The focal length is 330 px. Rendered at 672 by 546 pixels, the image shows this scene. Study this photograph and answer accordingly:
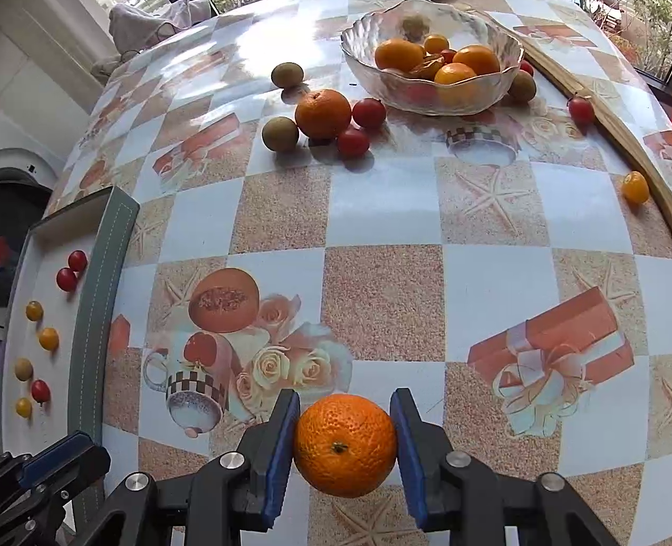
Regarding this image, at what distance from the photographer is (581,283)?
0.14 metres

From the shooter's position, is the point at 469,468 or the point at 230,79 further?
the point at 230,79

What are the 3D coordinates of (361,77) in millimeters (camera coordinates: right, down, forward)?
(16, -133, 190)

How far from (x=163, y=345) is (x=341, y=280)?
0.420 ft

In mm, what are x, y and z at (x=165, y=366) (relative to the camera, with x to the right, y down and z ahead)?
(-114, 59, 188)

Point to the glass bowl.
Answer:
[505,71]

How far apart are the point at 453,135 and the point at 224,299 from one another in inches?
7.24

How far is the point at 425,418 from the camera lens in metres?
0.14

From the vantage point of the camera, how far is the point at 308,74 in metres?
0.26

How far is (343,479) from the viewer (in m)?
0.08

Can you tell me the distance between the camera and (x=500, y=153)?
0.605 ft

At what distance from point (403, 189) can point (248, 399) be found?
0.502 feet

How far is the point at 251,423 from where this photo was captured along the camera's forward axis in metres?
0.16

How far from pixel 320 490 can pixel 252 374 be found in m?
0.10

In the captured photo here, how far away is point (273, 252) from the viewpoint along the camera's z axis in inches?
7.69

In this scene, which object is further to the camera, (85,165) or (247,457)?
(85,165)

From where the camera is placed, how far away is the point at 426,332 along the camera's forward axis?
0.16 metres

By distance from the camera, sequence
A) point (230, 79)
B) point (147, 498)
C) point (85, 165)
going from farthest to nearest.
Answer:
point (85, 165)
point (230, 79)
point (147, 498)
